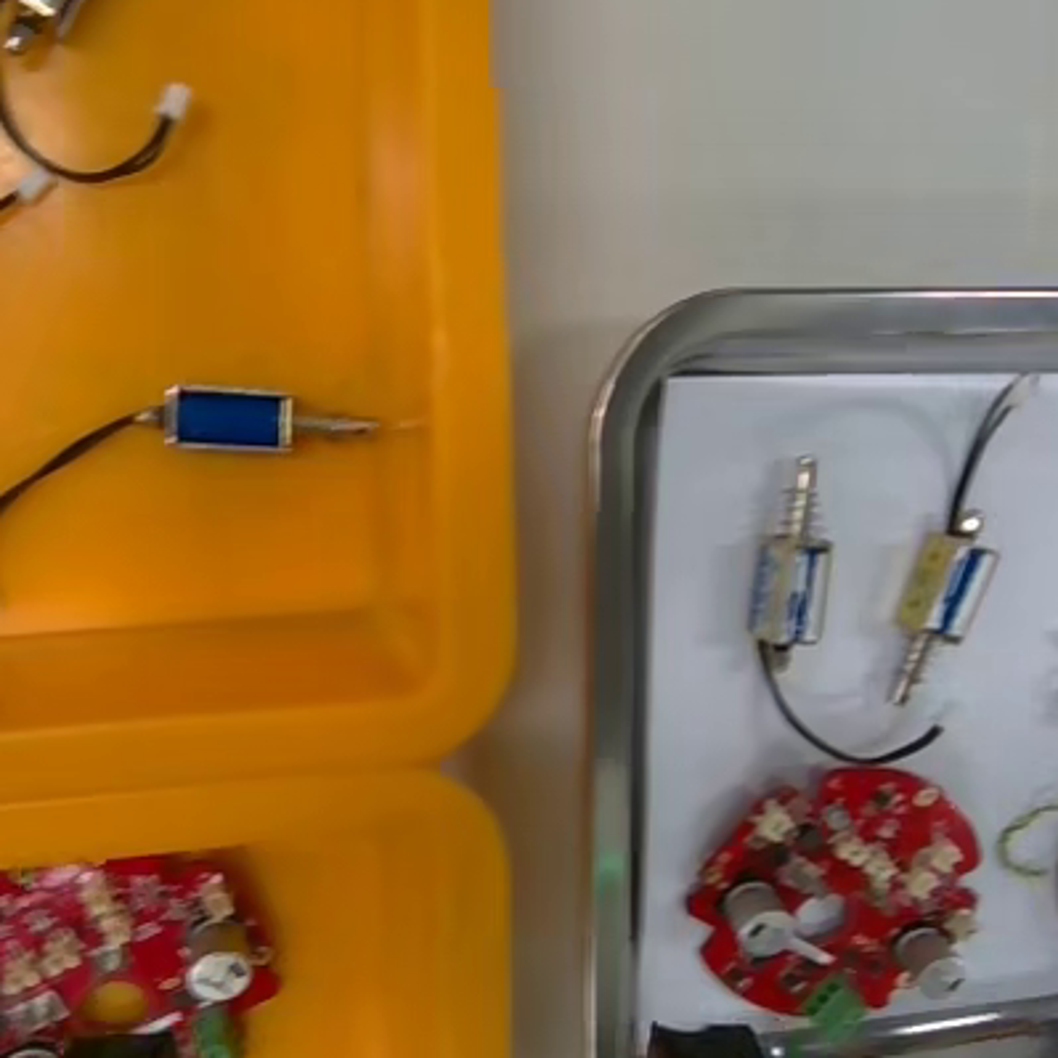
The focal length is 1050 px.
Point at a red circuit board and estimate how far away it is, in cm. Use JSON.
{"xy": [889, 852], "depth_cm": 31.7}
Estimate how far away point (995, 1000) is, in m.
0.351
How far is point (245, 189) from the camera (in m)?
0.263
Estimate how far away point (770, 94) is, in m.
0.284
